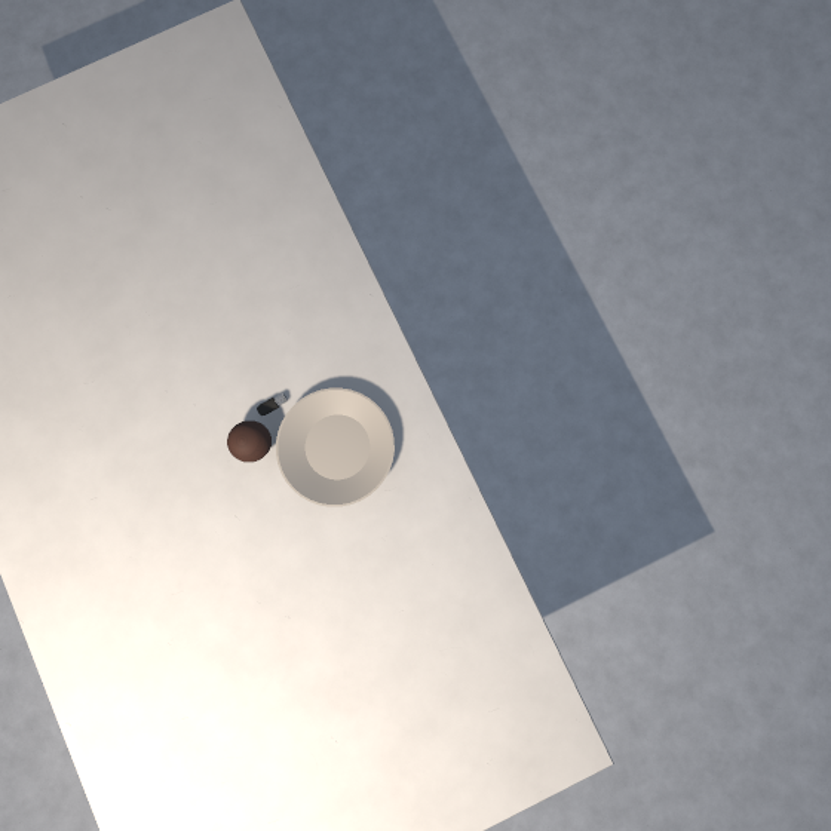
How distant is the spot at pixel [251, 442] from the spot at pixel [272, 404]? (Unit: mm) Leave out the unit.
70
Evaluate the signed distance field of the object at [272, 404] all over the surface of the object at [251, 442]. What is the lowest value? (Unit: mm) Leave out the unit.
14
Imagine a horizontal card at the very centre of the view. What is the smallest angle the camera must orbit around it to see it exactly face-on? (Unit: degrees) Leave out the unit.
5
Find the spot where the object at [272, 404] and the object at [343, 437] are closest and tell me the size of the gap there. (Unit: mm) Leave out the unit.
21
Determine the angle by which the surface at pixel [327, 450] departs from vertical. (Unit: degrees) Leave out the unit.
90
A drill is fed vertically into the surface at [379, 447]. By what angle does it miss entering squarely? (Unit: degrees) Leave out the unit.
30
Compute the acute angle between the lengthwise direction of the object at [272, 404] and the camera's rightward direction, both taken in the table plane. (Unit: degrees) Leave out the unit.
30
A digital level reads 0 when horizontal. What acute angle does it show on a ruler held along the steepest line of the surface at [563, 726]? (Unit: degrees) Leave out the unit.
0
